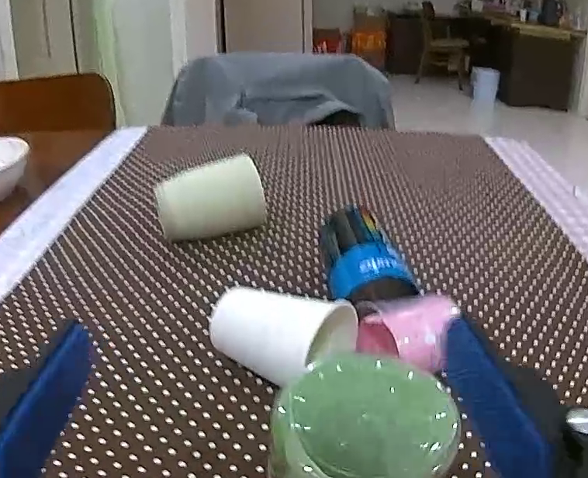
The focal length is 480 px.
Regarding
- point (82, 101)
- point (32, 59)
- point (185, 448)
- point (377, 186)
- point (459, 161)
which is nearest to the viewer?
point (185, 448)

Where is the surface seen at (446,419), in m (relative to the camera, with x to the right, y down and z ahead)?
(0.055, 0.066, 0.158)

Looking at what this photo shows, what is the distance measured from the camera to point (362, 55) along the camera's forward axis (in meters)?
4.584

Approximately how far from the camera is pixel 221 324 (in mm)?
330

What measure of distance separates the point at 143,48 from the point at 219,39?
4.756ft

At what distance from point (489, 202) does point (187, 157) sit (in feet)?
1.449

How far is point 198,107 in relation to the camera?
1023 millimetres

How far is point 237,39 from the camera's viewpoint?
3.666m

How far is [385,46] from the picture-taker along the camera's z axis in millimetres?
4500

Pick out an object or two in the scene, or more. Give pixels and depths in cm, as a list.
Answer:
- pale green cup (212, 197): 47.2 cm
- pink cup (409, 329): 30.4 cm
- grey jacket (278, 88): 102.1 cm
- white paper cup (281, 333): 29.9 cm

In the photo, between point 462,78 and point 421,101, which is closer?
point 421,101

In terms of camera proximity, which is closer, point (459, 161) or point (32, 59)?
point (459, 161)

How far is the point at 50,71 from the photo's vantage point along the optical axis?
6.922 feet

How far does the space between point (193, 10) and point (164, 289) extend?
243.3 cm

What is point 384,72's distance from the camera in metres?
4.516

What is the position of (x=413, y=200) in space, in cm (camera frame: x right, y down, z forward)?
(15.1, -4.6, 58.7)

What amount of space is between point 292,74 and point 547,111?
3371mm

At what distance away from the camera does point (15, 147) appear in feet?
2.036
